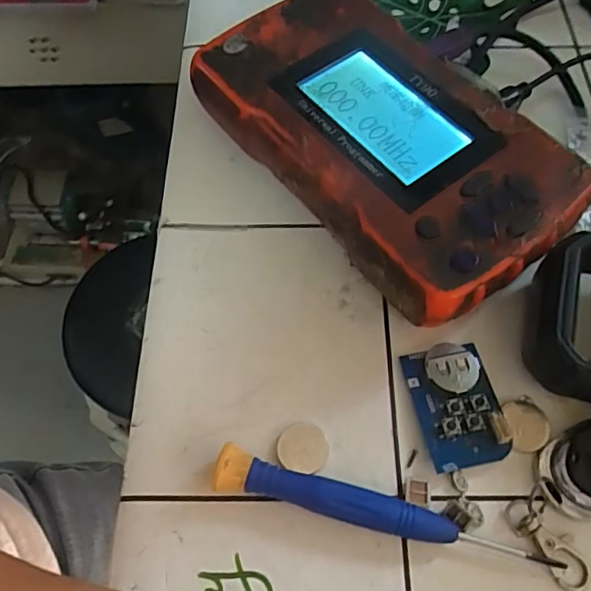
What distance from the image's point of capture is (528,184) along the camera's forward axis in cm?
21.9

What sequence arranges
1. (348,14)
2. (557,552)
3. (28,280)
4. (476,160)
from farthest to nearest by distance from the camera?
(28,280)
(348,14)
(476,160)
(557,552)

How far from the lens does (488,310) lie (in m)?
0.224

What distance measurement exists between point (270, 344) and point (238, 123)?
0.105m

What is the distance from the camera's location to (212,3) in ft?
1.339

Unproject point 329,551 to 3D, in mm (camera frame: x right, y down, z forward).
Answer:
(12, 91, 194)

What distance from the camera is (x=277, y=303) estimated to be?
0.775ft

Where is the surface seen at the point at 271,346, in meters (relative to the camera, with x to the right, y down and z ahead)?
(-0.010, 0.021, 0.228)

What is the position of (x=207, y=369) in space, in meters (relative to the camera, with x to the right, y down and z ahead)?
(-0.036, 0.031, 0.224)

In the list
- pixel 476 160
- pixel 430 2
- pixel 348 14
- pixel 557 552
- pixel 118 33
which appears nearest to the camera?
pixel 557 552

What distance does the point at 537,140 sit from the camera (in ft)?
0.749

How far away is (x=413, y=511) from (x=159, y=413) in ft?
0.338

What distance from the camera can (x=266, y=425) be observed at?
212mm

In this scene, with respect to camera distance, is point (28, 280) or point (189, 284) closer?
point (189, 284)

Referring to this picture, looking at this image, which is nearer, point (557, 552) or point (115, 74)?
point (557, 552)

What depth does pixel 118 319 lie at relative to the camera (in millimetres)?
762

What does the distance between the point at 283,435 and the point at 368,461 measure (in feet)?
0.111

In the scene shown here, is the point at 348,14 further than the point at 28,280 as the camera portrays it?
No

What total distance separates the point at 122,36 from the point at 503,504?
56.6 centimetres

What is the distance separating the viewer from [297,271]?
244 millimetres

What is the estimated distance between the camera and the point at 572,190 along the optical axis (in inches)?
8.60

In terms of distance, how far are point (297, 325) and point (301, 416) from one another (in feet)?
0.129

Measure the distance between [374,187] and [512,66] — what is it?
0.140 m
